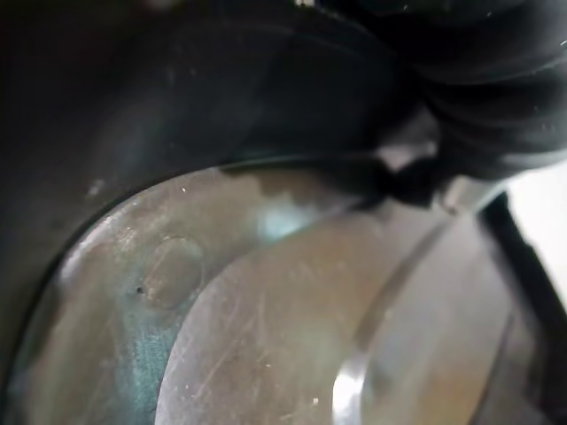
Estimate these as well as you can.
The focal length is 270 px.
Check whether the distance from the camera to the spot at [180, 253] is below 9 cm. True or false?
true
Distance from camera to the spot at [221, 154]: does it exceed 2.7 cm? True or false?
true
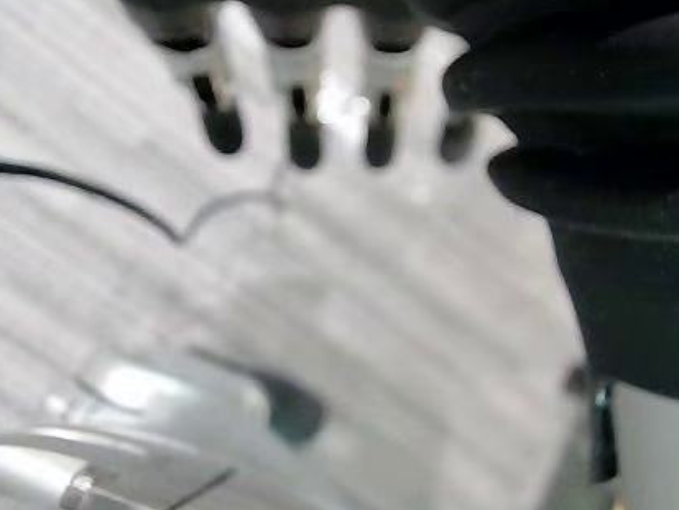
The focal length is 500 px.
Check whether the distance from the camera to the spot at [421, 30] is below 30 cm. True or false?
true
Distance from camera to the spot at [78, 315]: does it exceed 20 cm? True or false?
true
